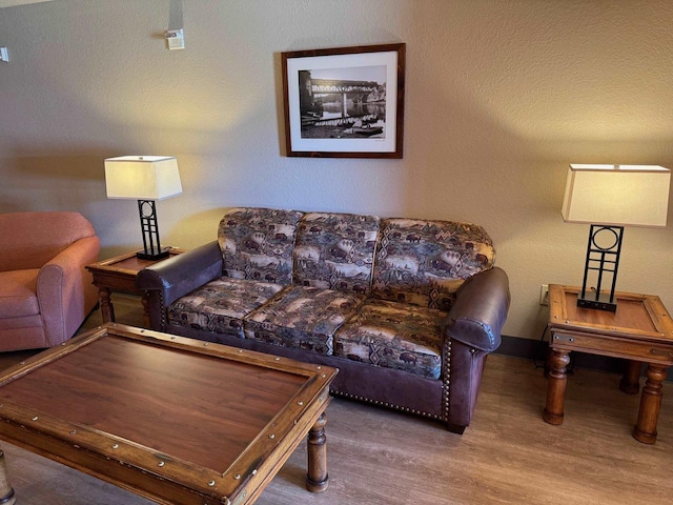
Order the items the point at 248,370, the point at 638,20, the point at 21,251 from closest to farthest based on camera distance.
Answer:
the point at 248,370 < the point at 638,20 < the point at 21,251

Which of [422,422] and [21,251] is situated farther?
[21,251]

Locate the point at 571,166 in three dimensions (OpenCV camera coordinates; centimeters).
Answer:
(112, -41, 225)

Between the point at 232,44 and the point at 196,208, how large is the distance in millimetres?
1195

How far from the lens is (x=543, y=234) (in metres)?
2.72

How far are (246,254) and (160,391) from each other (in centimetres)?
144

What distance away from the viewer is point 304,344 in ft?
7.86

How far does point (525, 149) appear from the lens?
2.64 m

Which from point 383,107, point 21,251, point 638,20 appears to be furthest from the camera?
point 21,251

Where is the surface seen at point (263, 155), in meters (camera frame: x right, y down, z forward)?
(-0.50, -0.67, 3.25)

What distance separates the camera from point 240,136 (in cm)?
327

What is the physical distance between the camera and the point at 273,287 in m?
2.92

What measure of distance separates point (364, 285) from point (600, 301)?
1.24m

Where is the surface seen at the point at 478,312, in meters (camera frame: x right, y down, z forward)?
(0.62, 0.26, 2.04)

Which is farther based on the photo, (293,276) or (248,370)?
(293,276)

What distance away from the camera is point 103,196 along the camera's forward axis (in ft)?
12.6

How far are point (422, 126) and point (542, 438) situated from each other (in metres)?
1.78

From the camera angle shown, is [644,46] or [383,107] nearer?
[644,46]

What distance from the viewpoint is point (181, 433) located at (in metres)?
1.51

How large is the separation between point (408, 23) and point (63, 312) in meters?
2.73

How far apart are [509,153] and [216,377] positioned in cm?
197

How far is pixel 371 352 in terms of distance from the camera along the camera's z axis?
2.26 m

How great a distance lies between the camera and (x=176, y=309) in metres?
2.69
